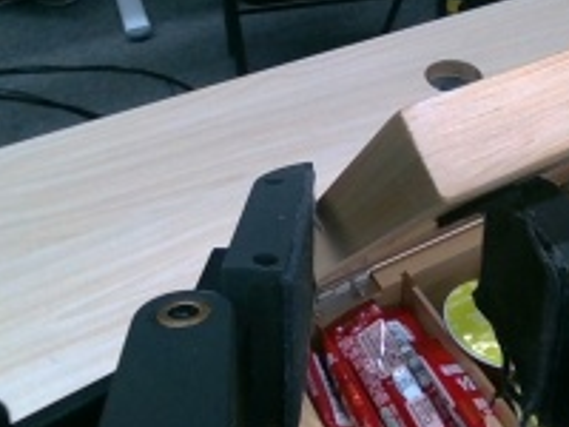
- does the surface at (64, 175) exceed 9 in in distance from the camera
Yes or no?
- Yes.
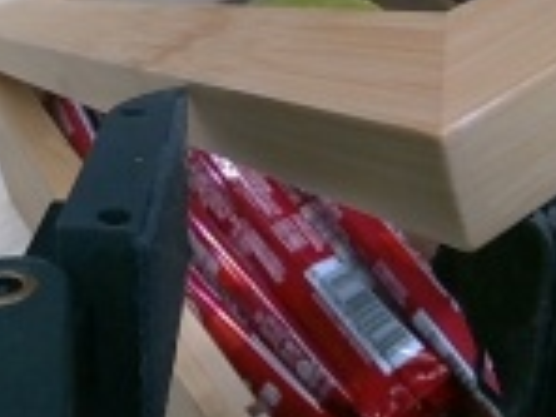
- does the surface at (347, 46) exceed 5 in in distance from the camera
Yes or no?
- No.
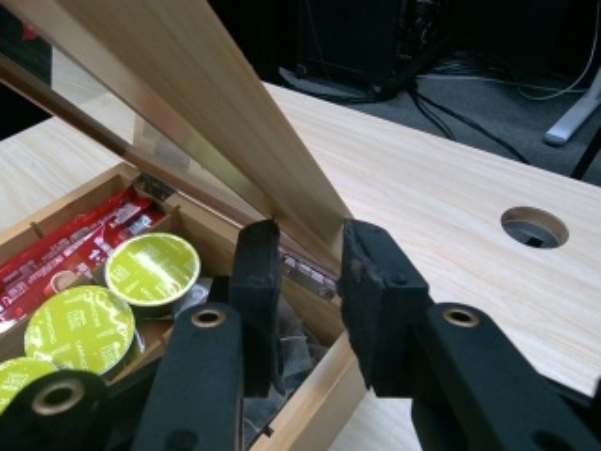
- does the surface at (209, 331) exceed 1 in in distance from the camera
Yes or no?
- Yes.
